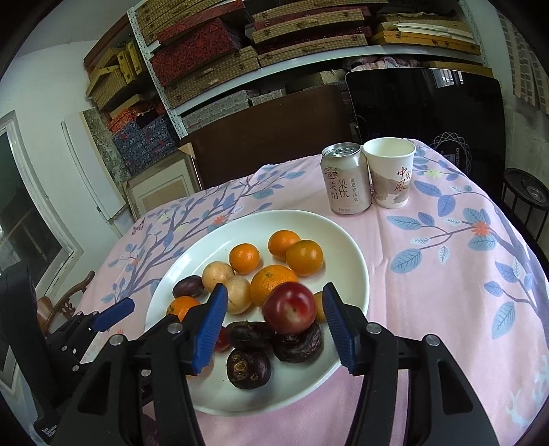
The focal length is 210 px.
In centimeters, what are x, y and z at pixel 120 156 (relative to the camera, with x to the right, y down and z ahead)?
(-117.4, -58.6, 120.0)

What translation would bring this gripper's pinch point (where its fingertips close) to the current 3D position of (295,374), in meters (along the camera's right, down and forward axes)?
(0.014, 0.076, 0.013)

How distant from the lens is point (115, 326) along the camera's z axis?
0.262m

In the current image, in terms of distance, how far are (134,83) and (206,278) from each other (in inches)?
58.98

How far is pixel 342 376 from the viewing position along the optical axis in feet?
0.452

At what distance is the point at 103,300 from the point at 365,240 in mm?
510

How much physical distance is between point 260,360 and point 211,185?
3.698 feet

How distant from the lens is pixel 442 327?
0.125 meters

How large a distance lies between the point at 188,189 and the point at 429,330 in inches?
48.09

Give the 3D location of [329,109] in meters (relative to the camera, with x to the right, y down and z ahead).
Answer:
(0.251, -0.583, 0.848)

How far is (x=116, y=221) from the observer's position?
1.182 metres

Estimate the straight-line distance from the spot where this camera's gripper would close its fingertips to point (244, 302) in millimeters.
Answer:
81

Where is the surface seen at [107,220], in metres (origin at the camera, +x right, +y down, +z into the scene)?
(-1.155, -0.092, 1.111)

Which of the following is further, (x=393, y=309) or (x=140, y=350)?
(x=393, y=309)

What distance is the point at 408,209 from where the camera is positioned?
24.9cm

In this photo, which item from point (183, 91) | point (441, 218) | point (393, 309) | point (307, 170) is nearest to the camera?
point (393, 309)

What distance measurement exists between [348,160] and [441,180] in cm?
17.2

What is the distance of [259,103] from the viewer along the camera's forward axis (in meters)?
0.927

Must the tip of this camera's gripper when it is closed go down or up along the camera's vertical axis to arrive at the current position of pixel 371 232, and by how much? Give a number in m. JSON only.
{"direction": "up", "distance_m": 0.039}

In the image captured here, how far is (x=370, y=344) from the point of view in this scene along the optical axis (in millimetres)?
70

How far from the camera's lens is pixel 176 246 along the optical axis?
15.02 inches

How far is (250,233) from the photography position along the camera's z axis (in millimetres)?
301

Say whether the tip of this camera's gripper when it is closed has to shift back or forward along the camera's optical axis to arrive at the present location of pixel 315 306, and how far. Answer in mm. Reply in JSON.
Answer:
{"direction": "forward", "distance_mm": 22}

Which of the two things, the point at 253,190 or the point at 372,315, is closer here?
the point at 372,315

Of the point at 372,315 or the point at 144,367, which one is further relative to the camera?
the point at 372,315

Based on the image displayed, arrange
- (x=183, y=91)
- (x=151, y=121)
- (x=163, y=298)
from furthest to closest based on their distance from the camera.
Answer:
(x=151, y=121), (x=183, y=91), (x=163, y=298)

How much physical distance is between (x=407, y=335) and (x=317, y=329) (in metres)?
0.080
